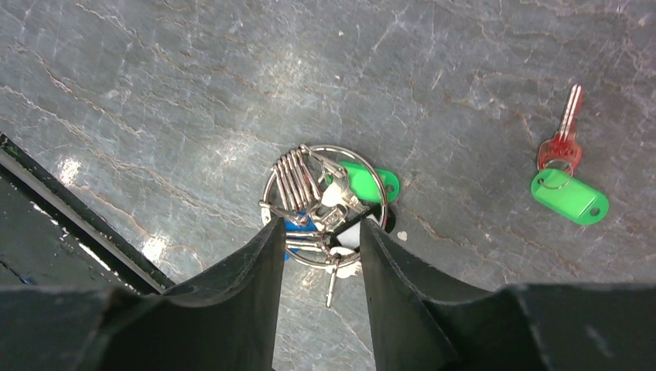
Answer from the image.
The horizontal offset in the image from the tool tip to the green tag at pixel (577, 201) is 15.6 centimeters right.
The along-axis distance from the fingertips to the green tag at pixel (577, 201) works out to 3.9 centimeters.
